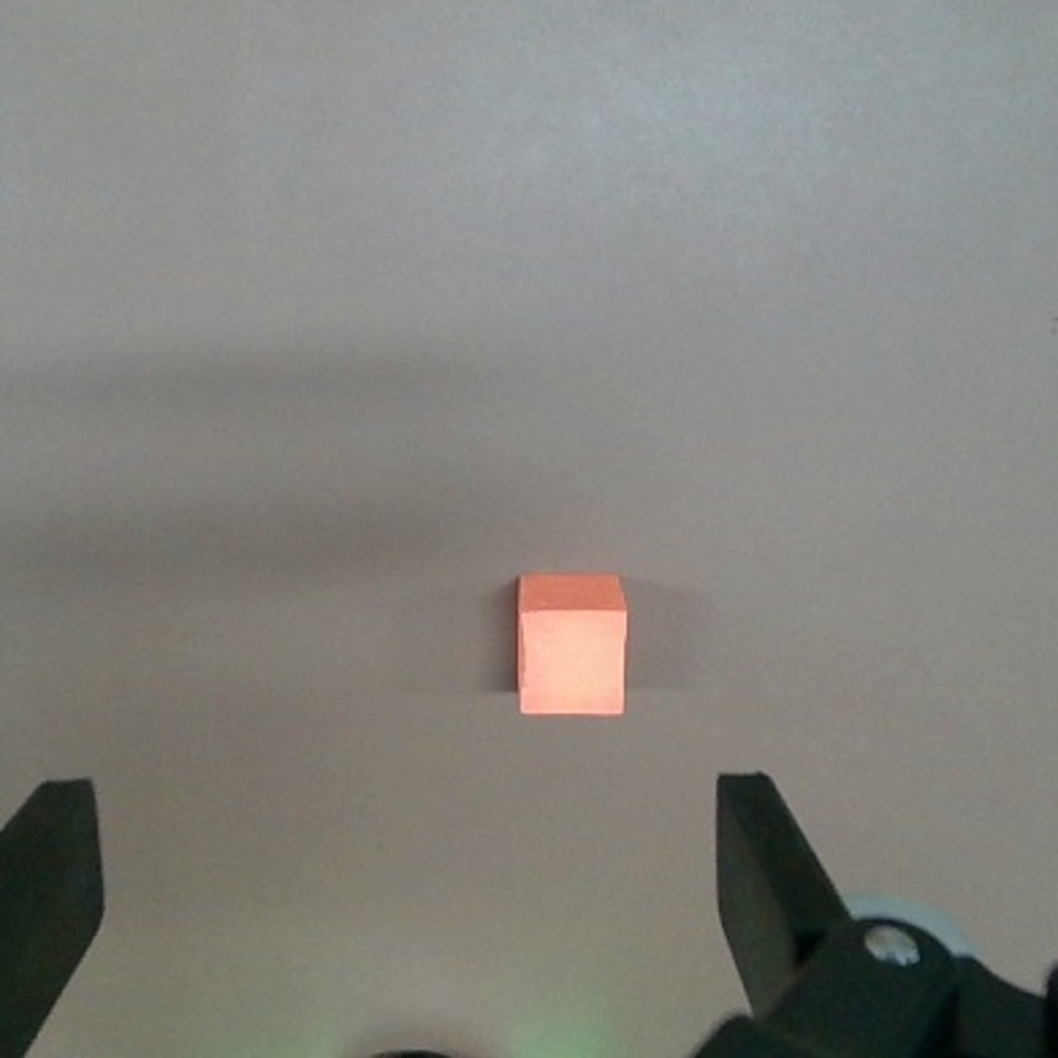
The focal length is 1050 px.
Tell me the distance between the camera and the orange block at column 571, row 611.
58.8 cm
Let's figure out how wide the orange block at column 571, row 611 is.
5.9 cm
